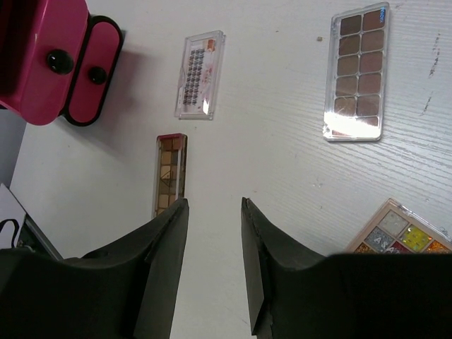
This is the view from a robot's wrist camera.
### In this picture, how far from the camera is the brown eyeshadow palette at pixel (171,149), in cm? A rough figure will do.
Approx. 40 centimeters.

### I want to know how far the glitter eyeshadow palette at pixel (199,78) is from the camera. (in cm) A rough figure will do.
Approx. 39 centimeters.

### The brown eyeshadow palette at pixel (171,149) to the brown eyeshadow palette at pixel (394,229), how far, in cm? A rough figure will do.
Approx. 29 centimeters.

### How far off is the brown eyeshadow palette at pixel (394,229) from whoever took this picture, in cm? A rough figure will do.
Approx. 24 centimeters.

